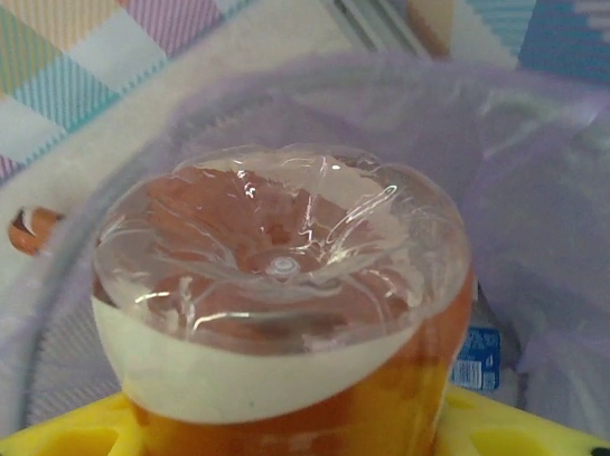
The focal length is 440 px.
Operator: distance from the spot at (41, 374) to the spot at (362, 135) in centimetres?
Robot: 16.8 cm
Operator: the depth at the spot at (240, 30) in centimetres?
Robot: 53.5 cm
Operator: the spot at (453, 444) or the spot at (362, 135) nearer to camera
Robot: the spot at (453, 444)
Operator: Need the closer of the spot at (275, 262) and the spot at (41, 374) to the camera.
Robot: the spot at (275, 262)
